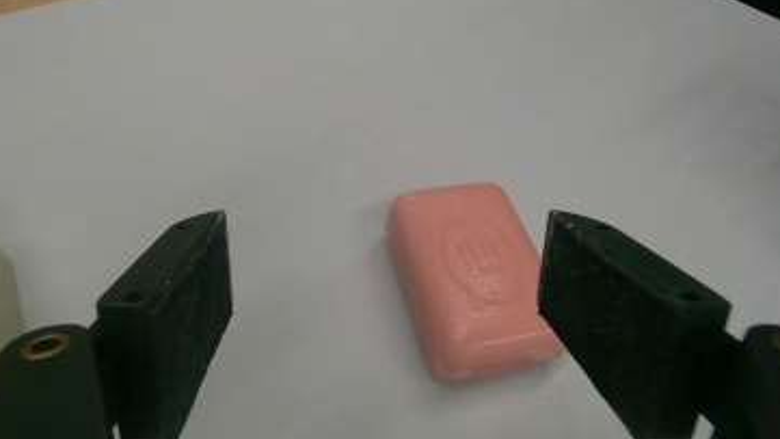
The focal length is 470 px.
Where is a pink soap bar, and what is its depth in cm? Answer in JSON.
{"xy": [465, 254], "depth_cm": 18.0}
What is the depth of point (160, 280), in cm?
7.1
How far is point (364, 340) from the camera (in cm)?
18.6
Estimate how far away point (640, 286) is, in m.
0.07
